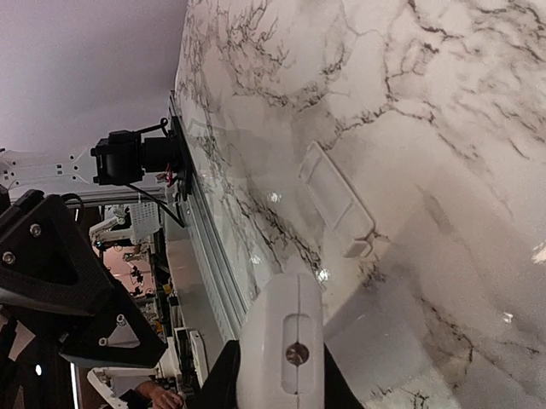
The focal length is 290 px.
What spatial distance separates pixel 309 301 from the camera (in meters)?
0.07

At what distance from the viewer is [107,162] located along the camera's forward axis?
0.42m

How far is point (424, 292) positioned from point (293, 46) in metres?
0.14

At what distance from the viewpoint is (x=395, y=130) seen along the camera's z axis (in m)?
0.10

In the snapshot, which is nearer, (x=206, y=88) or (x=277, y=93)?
(x=277, y=93)

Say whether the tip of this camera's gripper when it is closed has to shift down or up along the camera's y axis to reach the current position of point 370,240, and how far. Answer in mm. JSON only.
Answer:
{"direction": "up", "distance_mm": 36}

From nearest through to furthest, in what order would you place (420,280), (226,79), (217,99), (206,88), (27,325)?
(420,280)
(27,325)
(226,79)
(217,99)
(206,88)

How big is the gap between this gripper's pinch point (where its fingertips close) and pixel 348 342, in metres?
0.05

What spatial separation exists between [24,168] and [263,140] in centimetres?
41.8

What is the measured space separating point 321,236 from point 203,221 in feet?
0.87

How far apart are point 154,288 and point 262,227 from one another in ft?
11.77

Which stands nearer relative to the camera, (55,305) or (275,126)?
(55,305)

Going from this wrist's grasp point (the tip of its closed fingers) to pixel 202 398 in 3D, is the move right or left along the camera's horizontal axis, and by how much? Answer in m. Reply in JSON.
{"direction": "left", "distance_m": 0.018}

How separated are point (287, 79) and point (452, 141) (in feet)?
0.37

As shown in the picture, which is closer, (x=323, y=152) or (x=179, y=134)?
(x=323, y=152)

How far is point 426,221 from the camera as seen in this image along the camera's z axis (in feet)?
0.29

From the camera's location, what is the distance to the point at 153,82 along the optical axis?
598 mm

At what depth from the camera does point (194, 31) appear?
1.296 feet

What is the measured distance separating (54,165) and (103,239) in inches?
40.21

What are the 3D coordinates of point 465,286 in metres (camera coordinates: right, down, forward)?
(0.062, 0.026, 0.075)

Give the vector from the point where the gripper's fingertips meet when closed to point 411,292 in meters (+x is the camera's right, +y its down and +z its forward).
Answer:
(0.051, -0.018, 0.001)

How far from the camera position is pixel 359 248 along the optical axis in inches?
4.76

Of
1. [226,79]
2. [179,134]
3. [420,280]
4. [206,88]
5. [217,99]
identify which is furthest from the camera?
[179,134]

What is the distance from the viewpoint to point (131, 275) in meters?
3.50

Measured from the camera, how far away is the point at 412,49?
0.08 m

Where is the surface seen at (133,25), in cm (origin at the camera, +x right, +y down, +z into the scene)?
(-27.6, -36.9, 49.3)

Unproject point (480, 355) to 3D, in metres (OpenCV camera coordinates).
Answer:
(0.068, 0.048, 0.067)
